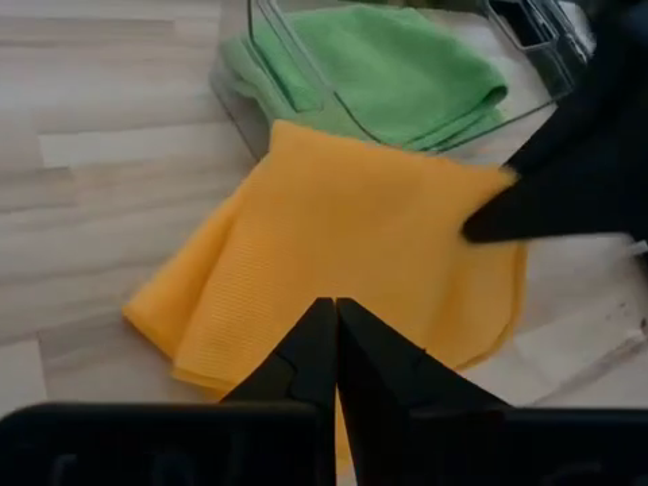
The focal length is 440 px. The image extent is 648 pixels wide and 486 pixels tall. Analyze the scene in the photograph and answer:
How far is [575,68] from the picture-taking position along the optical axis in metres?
0.524

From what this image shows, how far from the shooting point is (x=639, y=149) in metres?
0.130

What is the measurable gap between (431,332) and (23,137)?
0.247 meters

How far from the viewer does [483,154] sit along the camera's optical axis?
42.9cm

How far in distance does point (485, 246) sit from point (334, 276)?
0.064 meters

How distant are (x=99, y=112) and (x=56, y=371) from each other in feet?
0.525

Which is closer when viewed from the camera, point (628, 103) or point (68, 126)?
point (628, 103)

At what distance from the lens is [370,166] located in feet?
0.606

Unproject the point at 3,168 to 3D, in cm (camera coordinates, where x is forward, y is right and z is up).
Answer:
(23.1, -17.9, 4.2)

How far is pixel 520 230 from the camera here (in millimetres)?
160

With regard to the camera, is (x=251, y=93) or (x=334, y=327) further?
(x=251, y=93)

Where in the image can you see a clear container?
(294, 81)

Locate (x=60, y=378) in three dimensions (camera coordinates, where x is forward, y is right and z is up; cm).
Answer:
(20.6, -13.0, -6.7)

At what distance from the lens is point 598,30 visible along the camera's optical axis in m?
0.152

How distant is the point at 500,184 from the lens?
16.2cm

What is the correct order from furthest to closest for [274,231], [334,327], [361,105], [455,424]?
[361,105] > [274,231] > [334,327] > [455,424]

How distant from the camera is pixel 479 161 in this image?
0.423 metres

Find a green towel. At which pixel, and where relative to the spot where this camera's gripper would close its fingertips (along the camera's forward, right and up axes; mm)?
(404,68), offset (245, 60, 160)

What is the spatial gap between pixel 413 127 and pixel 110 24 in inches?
9.14
